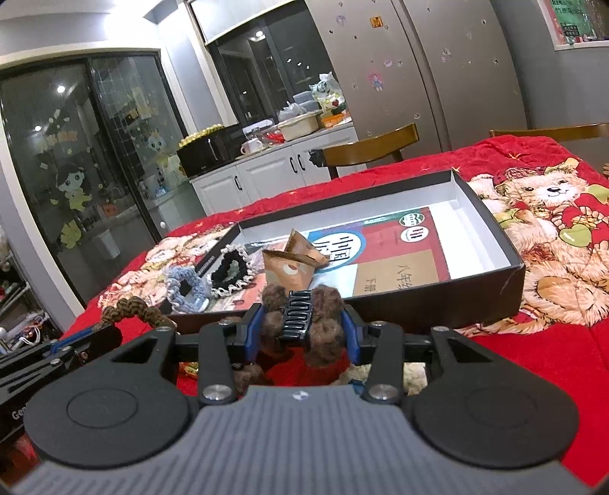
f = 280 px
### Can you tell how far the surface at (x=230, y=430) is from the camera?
4.4cm

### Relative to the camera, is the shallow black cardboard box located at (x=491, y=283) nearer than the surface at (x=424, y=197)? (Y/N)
Y

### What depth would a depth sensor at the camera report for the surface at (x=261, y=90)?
214.2cm

